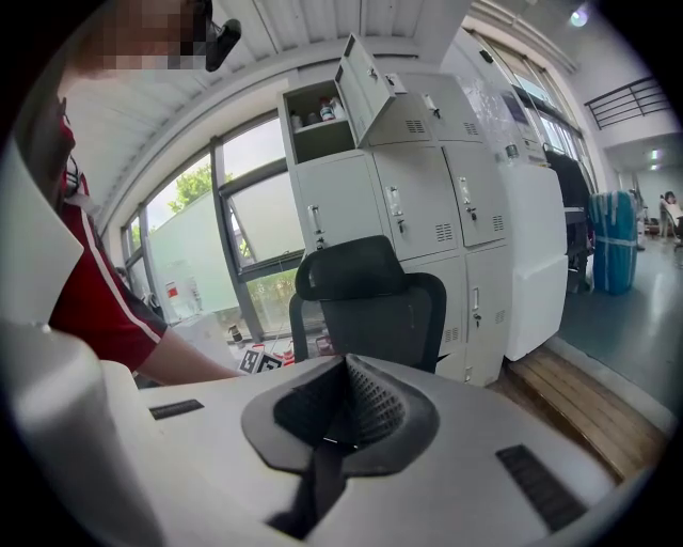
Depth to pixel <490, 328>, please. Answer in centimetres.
Around 61.7 centimetres.
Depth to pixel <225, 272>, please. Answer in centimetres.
Around 140.5 centimetres.
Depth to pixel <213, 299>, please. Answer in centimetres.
Around 147.2 centimetres.
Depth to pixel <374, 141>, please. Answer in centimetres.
Around 50.7 centimetres.
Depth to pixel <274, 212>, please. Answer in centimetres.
Around 134.8 centimetres.
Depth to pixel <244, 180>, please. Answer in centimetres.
Around 121.8 centimetres.
